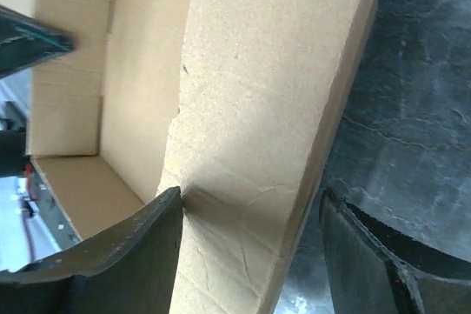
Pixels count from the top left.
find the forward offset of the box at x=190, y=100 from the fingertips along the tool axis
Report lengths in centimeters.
~2.5 cm.
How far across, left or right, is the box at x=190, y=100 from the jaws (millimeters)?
23 mm to the left.
